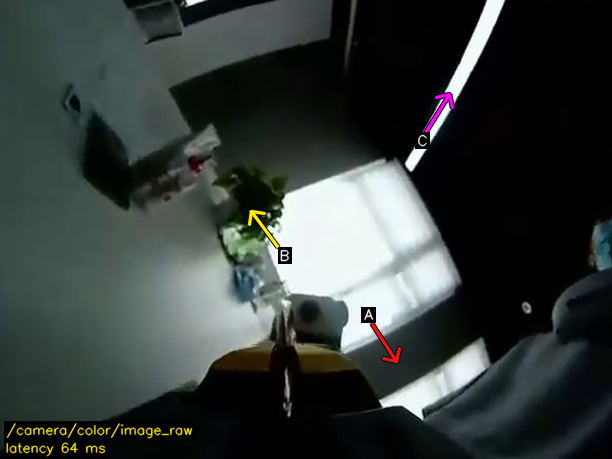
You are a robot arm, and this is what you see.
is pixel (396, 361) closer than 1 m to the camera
No

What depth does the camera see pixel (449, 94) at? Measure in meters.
1.60 m

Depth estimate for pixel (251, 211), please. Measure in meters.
1.20 m

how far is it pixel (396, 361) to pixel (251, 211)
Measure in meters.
2.22 m

